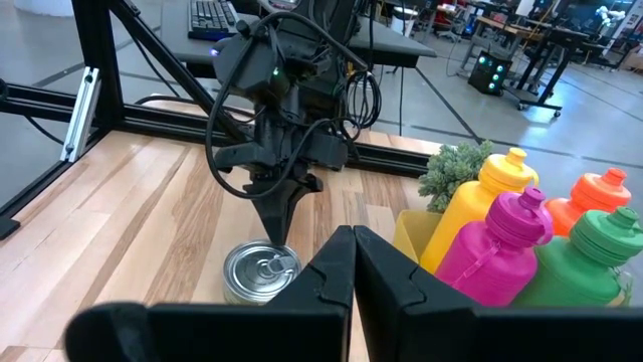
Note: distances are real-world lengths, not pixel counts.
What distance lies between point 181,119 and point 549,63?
5.286 meters

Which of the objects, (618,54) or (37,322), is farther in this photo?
(618,54)

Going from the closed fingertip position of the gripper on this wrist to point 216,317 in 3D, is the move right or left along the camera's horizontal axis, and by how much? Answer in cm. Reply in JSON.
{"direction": "left", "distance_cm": 2.2}

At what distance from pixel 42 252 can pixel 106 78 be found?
30.3 cm

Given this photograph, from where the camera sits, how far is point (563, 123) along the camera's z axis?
402.9 cm

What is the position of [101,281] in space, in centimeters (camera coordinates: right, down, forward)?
(-23.2, 10.4, 34.3)

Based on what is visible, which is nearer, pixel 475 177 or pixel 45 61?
pixel 475 177

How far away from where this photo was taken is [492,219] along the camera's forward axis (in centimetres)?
28.8

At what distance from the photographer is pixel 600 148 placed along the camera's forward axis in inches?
139.47

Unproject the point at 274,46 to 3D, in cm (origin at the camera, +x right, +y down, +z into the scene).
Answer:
(-4.6, -13.4, 32.3)

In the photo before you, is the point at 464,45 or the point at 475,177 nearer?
the point at 475,177

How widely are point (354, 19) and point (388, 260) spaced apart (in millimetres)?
494

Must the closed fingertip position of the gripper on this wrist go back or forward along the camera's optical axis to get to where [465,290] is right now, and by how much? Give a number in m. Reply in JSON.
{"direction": "forward", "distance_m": 0.191}

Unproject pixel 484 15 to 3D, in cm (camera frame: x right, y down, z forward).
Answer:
(249.5, -255.1, 495.6)

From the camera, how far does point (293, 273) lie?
1.230ft

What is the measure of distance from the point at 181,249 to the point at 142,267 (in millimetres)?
46

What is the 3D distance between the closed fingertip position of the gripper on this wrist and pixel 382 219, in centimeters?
42.3

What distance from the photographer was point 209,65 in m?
0.788

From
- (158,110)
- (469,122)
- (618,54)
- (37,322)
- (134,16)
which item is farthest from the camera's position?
(618,54)

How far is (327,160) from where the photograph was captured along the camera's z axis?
0.378 metres

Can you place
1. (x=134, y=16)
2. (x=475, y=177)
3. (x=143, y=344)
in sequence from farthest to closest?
(x=134, y=16) → (x=475, y=177) → (x=143, y=344)

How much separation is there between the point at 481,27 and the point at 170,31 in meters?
5.480

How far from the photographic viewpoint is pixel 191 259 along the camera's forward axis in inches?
15.27

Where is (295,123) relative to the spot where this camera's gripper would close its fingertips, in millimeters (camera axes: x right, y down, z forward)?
(-40, -87, 269)

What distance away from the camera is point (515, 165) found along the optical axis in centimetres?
33.5

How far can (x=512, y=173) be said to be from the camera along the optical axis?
329 mm

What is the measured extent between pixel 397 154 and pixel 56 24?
4398mm
